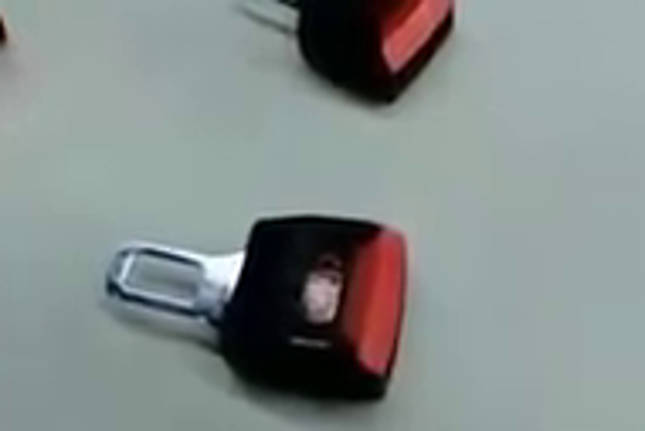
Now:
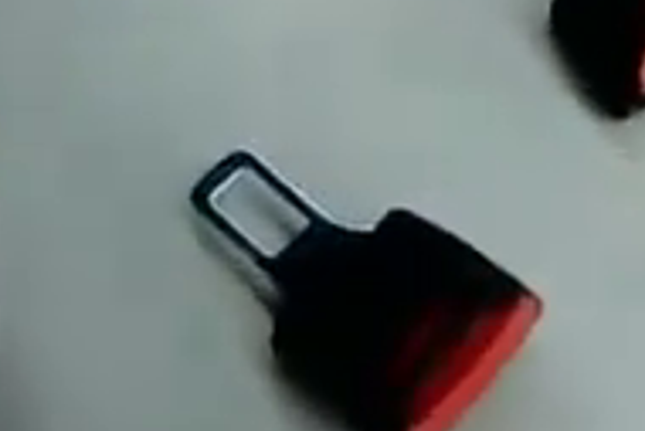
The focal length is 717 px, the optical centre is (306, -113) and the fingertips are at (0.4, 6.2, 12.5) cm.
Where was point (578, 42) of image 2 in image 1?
[330, 65]
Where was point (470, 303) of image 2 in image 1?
[345, 252]
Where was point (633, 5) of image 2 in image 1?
[352, 17]
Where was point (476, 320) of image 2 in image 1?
[357, 262]
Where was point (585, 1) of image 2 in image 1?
[323, 36]
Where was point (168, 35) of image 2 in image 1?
[27, 194]
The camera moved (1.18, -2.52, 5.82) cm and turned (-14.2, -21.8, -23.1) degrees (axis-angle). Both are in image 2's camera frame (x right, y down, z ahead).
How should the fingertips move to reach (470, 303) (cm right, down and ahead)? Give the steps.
Match in image 1: (345, 252)
Lens distortion: too large to triangulate
Depth ≈ 13.4 cm
Right of the camera ≈ 3.6 cm
Down from the camera ≈ 9.1 cm
From the fingertips = (right, down, depth) − fingertips = (3.6, 9.1, 13.4) − (0.4, 6.2, 12.5) = (3.2, 2.9, 0.9) cm
Between the fingers? no
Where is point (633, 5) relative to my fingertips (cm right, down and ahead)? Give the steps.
Match in image 1: (352, 17)
Lens distortion: too large to triangulate
Depth ≈ 19.1 cm
Right of the camera ≈ 9.5 cm
Down from the camera ≈ 3.4 cm
From the fingertips = (right, down, depth) − fingertips = (9.5, 3.4, 19.1) − (0.4, 6.2, 12.5) = (9.1, -2.8, 6.6) cm
Between the fingers? no
